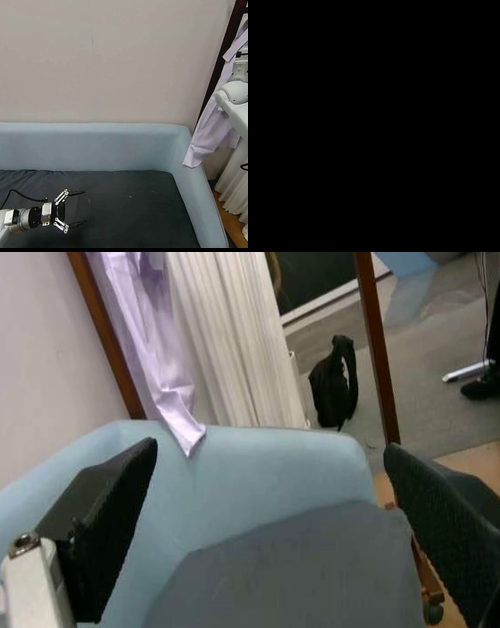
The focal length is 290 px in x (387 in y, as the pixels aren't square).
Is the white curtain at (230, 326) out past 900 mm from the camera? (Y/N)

Y.

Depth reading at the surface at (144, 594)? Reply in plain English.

From the lens, the surface at (144, 594) is about 745 mm away.

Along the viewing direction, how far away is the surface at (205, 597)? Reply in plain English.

From the lens, the surface at (205, 597) is about 673 mm away.

